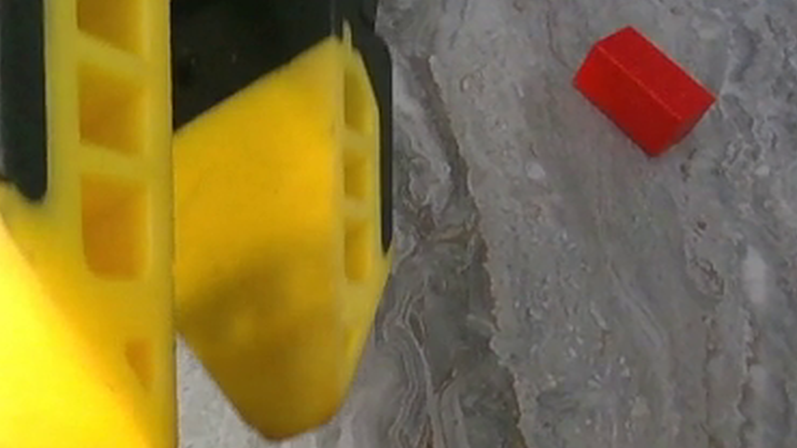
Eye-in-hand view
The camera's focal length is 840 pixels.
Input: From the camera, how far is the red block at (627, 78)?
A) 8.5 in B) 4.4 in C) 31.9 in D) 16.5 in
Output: D
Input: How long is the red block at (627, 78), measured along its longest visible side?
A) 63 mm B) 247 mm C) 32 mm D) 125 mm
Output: A
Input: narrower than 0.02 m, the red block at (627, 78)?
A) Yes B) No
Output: B
